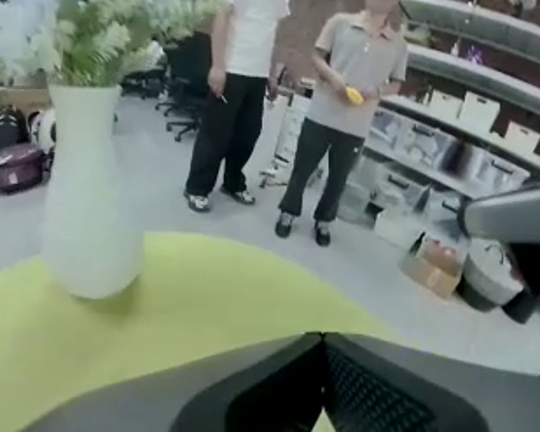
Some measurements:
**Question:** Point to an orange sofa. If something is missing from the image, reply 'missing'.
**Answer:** missing

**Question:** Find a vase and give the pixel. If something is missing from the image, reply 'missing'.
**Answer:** <86, 212>

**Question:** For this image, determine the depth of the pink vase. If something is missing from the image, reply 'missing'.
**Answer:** missing

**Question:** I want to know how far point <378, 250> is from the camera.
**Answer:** Looking through the camera, point <378, 250> is about 1376 millimeters away.

